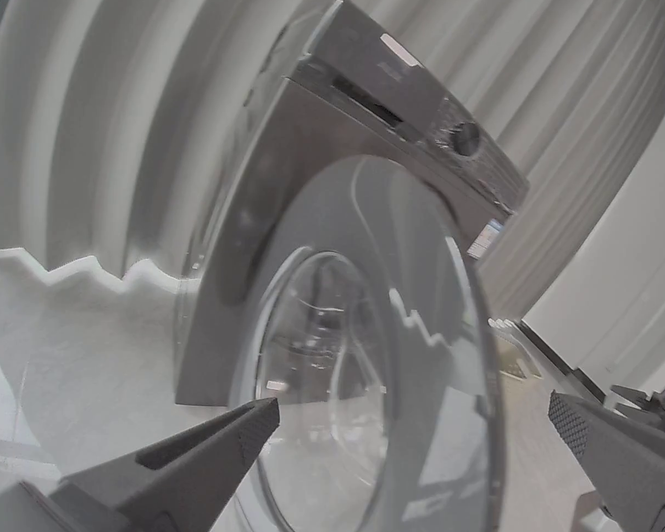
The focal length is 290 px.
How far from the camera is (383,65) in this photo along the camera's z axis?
12.85 inches

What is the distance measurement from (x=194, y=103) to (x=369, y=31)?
1.761 ft

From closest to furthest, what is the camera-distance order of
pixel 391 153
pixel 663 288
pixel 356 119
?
pixel 356 119, pixel 391 153, pixel 663 288

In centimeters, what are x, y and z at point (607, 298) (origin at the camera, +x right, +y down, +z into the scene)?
(237.2, 32.2, 176.1)

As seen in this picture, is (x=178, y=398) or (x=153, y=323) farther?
(x=153, y=323)

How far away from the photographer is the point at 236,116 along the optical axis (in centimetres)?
65.7

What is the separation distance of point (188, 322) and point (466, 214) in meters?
0.578

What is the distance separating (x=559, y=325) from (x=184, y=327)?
287.6 centimetres

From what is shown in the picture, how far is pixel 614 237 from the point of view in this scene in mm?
1708

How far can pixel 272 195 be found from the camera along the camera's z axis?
1.336ft

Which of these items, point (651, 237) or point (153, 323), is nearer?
point (153, 323)

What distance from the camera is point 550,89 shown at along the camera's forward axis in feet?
2.758

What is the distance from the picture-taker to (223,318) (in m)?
0.512

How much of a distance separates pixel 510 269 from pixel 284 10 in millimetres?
1791

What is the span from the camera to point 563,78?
813 mm

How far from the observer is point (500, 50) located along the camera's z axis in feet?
2.296

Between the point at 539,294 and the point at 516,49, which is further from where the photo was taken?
the point at 539,294

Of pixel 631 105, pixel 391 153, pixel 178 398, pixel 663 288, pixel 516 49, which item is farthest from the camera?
pixel 663 288

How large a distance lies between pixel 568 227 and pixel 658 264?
1.050 m

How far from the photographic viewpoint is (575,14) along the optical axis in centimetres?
61.9

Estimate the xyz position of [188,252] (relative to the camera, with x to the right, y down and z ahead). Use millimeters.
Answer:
(-395, -34, 774)

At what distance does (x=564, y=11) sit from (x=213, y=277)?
4.836 ft

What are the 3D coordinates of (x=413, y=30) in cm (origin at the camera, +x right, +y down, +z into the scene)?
(20.4, -71.6, 68.4)
